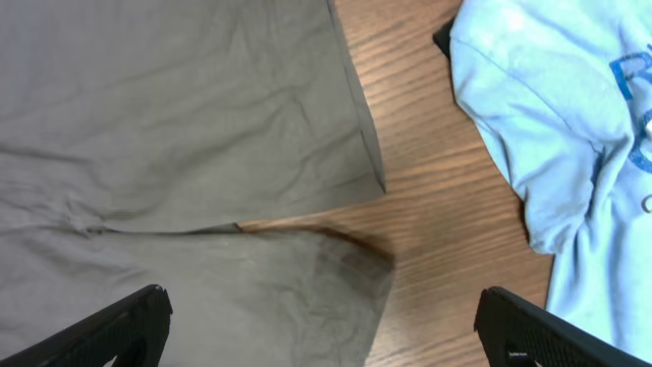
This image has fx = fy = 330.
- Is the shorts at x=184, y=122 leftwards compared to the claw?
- Yes
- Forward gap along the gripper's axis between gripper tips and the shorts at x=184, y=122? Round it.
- 23 cm
